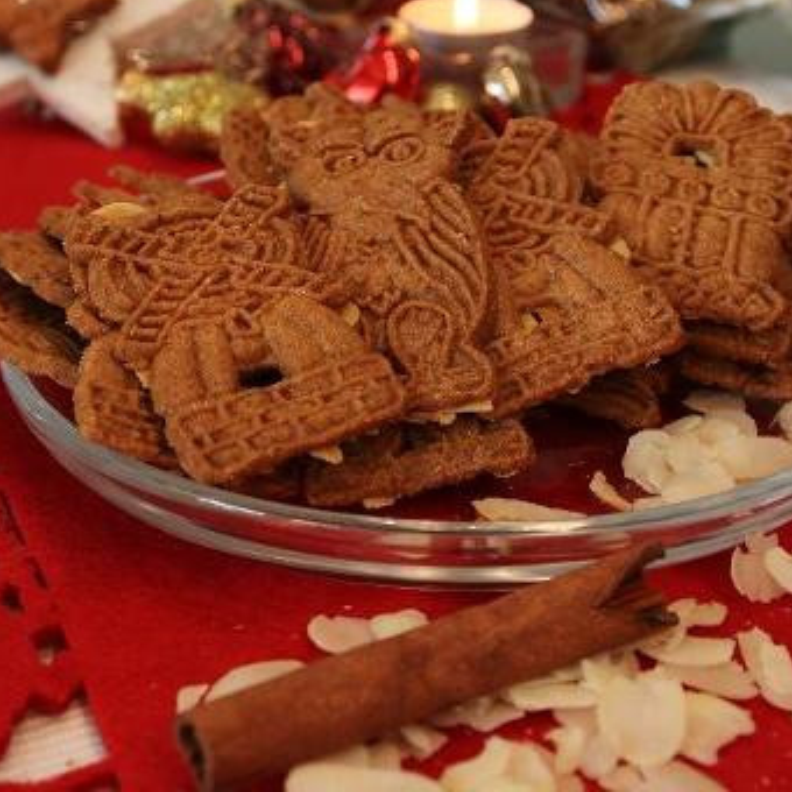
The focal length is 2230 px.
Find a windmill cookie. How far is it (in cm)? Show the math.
Pixel: (401, 248)
Edge pixels: (352, 115), (462, 408)
Apparent size = √((462 - 352)² + (408 - 115)²) = 313 px
Real size ≈ 6.7 cm
Depth = focal length · real size / apparent size = 2230 · 6.7 / 313 = 47.7 cm
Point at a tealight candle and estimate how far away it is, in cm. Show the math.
Pixel: (464, 19)
Edge pixels: (399, 17), (532, 19)
Apparent size = √((532 - 399)² + (19 - 17)²) = 133 px
Real size ≈ 3.9 cm
Depth = focal length · real size / apparent size = 2230 · 3.9 / 133 = 65.4 cm
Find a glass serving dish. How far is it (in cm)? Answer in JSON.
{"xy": [553, 481], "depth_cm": 47.1}
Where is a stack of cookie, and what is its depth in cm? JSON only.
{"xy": [411, 287], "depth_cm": 46.4}
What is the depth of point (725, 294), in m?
0.472
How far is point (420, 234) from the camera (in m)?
0.474
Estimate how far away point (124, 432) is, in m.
0.438
